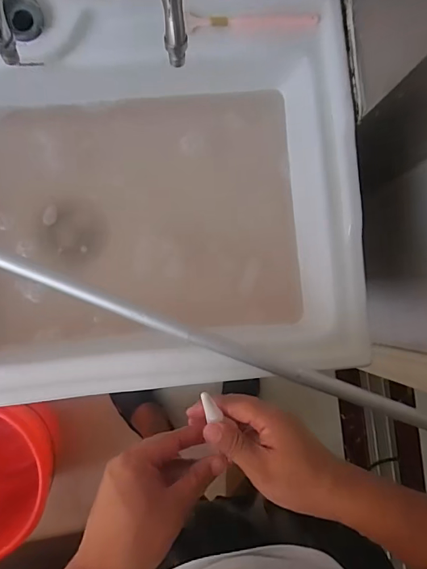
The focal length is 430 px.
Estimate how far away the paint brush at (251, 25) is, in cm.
57.4
